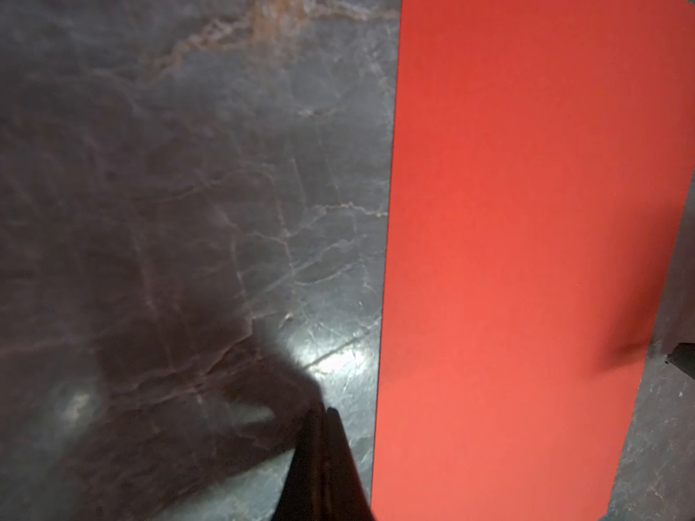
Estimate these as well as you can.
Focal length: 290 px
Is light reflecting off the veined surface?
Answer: Yes, it is.
Could you estimate how far the spot at 363,502 is from the camera (metres)? Digits only.
Answer: 0.062
How far does the spot at 34,465 lie from the point of view of this shot (metres)? Digits only.
Answer: 0.062
The spot at 516,110 is how far from the camera (metres)? Digits only.
Answer: 0.112
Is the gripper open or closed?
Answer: The gripper looks open, with its two tips far apart.
How far does the spot at 653,108 lie from the point of view of this shot (metres)? Digits only.
Answer: 0.154
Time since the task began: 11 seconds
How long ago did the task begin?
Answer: 11 seconds
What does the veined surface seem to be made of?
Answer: Dark polished stone, like marble
